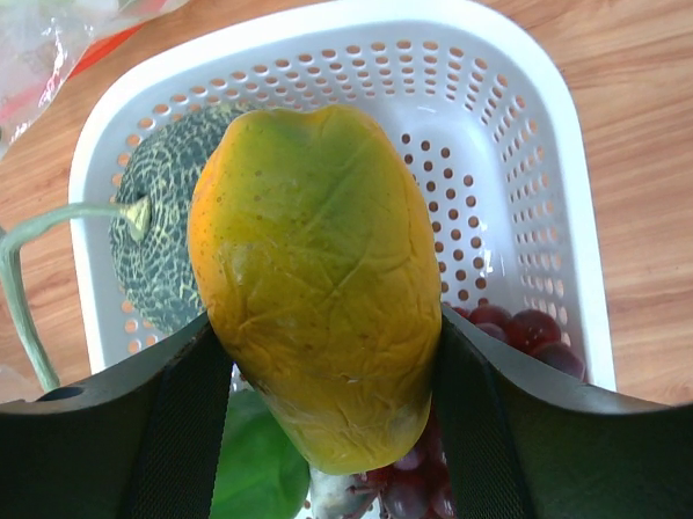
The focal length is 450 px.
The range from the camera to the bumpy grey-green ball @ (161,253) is 17 cm.
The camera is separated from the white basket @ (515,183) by 23 cm.
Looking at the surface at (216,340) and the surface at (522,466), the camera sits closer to the surface at (522,466).
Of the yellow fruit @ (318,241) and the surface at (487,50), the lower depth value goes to the yellow fruit @ (318,241).
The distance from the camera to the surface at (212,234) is 10 cm.
